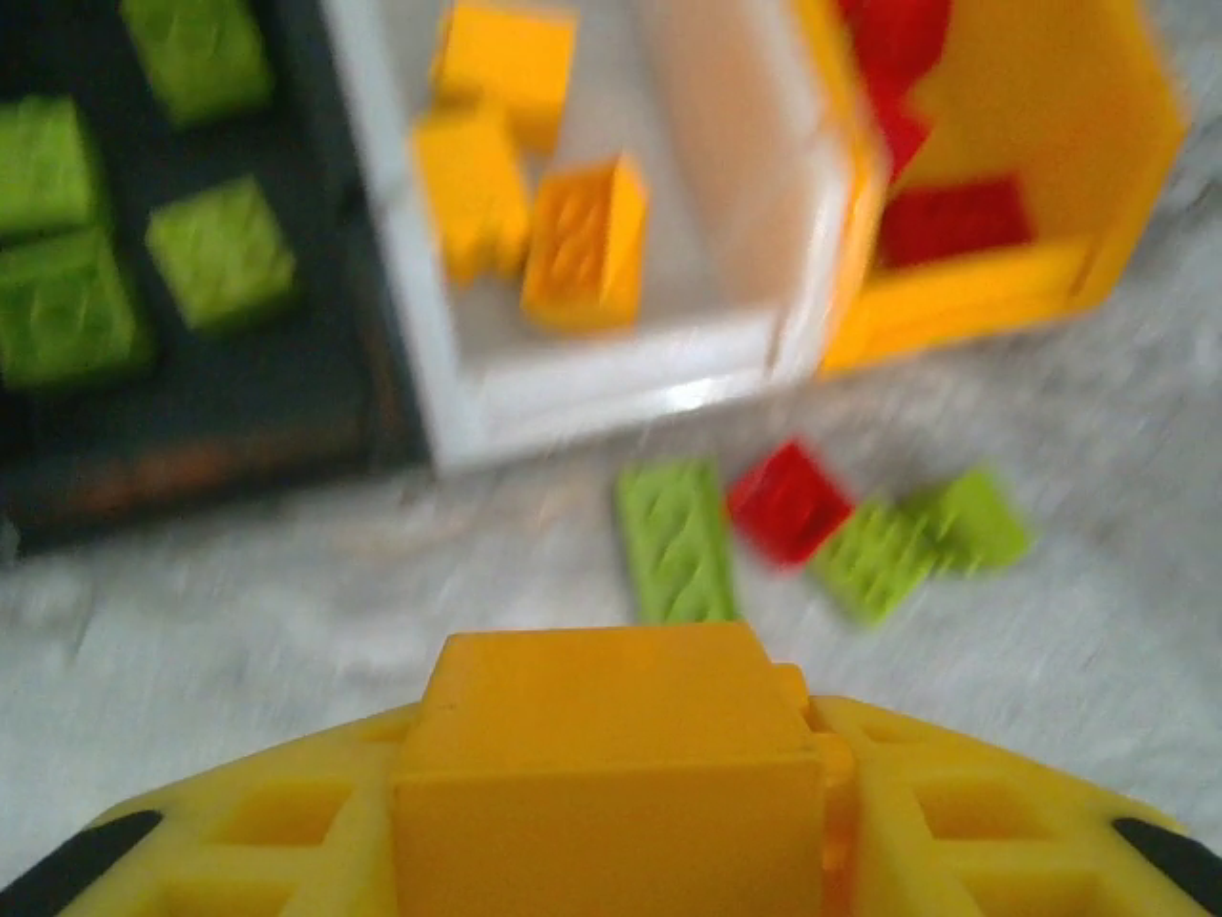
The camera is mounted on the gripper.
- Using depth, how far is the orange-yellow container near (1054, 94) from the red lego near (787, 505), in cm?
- That's roughly 17.2 cm.
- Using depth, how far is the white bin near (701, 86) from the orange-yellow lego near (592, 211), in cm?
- That's roughly 5.8 cm.
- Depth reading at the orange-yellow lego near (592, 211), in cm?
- That's 23.4 cm.
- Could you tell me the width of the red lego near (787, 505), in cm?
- Around 3.3 cm across.
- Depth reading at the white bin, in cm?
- The depth is 24.4 cm.
